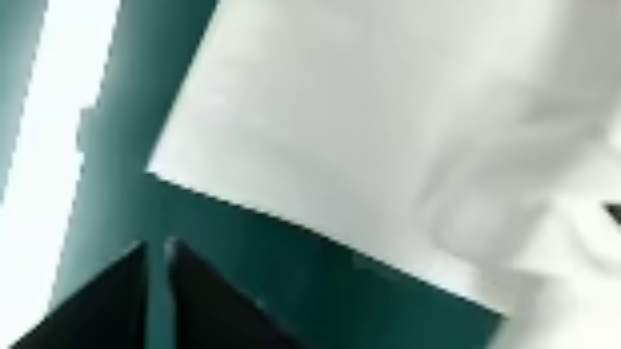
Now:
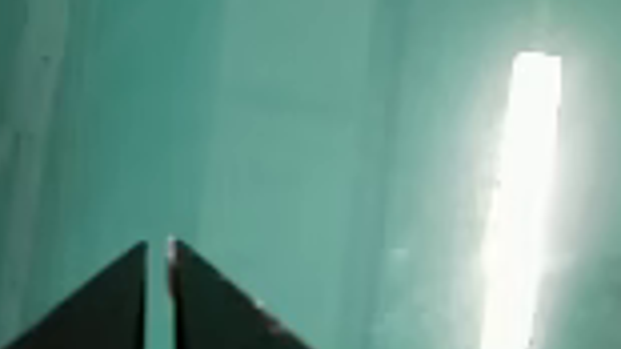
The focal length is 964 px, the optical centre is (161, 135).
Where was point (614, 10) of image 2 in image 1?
out of view
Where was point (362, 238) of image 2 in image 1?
out of view
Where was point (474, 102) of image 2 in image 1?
out of view
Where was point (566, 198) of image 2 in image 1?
out of view
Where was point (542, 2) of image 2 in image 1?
out of view
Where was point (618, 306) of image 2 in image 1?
out of view
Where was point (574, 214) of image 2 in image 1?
out of view
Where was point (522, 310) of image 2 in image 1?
out of view
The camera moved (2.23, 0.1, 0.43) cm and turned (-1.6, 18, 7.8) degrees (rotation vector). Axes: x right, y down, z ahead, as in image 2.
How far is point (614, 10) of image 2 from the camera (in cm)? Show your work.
Same point in image 1: out of view, so can't triangulate
Depth: about 60.3 cm
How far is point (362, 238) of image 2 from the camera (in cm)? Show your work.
Same point in image 1: out of view, so can't triangulate
Depth: about 55.9 cm
